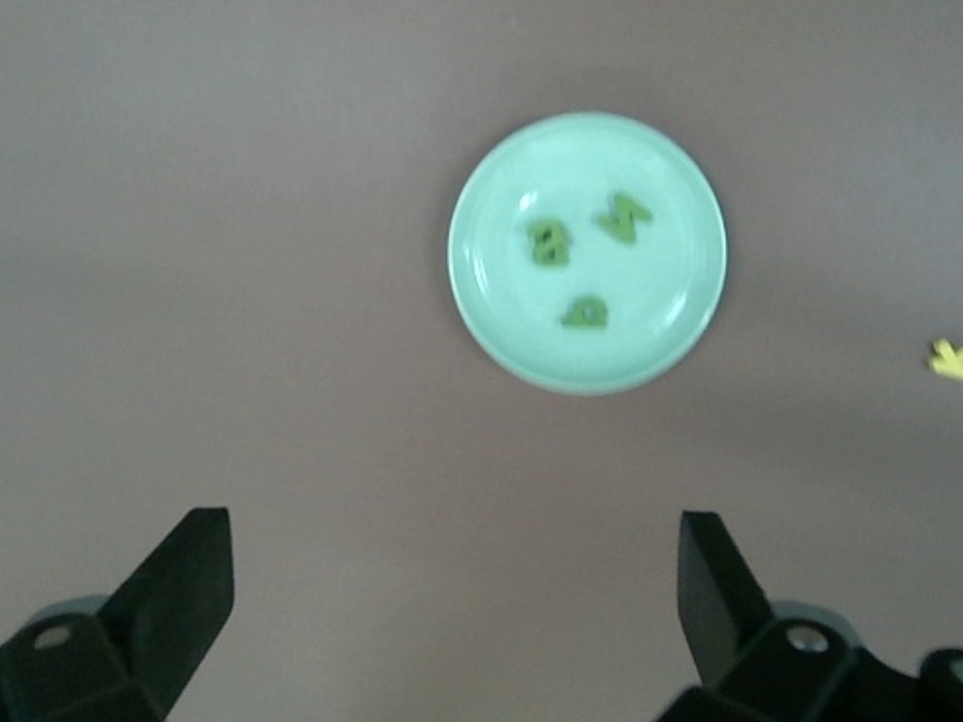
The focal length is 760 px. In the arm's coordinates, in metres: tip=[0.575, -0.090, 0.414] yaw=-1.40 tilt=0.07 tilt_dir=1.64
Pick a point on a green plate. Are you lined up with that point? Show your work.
Green plate: pixel (491, 309)
Going straight down, the gripper lands at: (526, 305)
Offset right in the picture ≈ -0.027 m
Offset up in the picture ≈ -0.001 m
Picture right, in the arm's axes = (cos(yaw), sin(yaw)) = (cos(-1.40), sin(-1.40)) = (0.170, -0.985)
Picture up, in the arm's axes = (-sin(yaw), cos(yaw)) = (0.985, 0.170)
Move = offset right * picture right + offset up * picture up = -0.027 * (0.170, -0.985) + (-0.001) * (0.985, 0.170) = (-0.006, 0.026) m
New position = tip + move = (0.575, -0.090) + (-0.006, 0.026) = (0.569, -0.064) m
Length of the move = sqrt((-0.006)^2 + 0.026^2) = 0.027 m
Lined up (within 0.02 m)? 0.027 >= 0.02, so no
